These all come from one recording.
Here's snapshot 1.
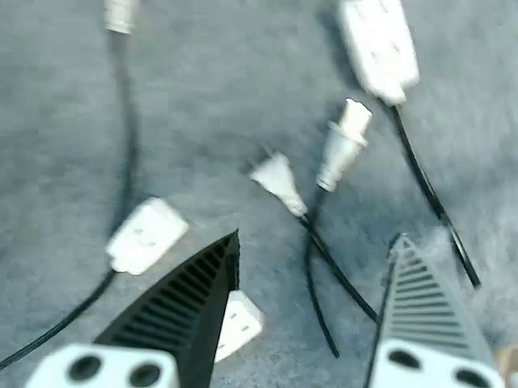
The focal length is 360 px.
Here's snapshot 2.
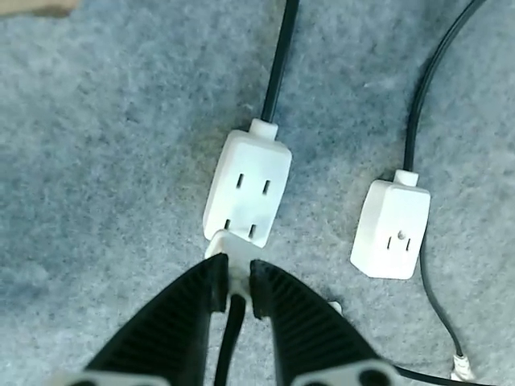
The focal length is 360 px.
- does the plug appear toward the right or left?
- right
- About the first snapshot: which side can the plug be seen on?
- right
